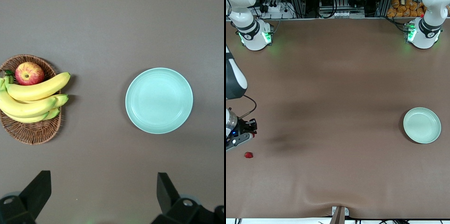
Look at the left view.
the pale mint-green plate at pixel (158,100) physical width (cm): 19.9
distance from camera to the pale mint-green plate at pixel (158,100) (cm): 55.5
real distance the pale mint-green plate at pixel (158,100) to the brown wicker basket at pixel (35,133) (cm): 41.3
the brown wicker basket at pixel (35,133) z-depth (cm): 59.5
